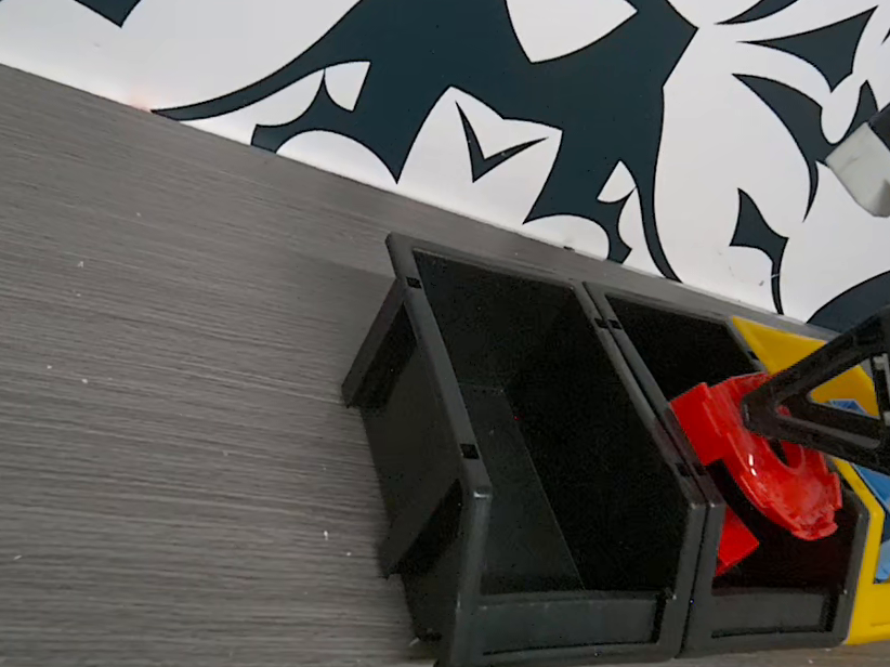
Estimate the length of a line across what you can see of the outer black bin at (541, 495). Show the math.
True size ≈ 18.2 cm
Edge pixels: (483, 261), (570, 660)
Size in the image = √((570 - 483)² + (660 - 261)²) = 408 px
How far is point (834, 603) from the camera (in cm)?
35.8
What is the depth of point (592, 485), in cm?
34.7
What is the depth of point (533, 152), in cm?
62.3
